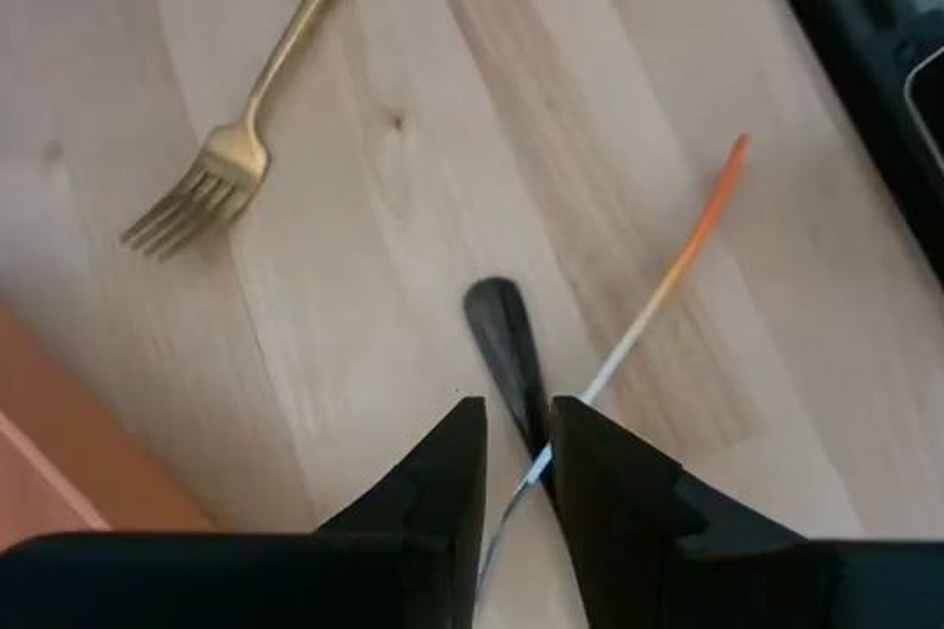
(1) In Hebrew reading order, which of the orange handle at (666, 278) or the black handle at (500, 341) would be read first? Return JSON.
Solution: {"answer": "the orange handle"}
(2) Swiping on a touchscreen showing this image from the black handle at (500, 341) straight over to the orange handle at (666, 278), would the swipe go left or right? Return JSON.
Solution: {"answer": "right"}
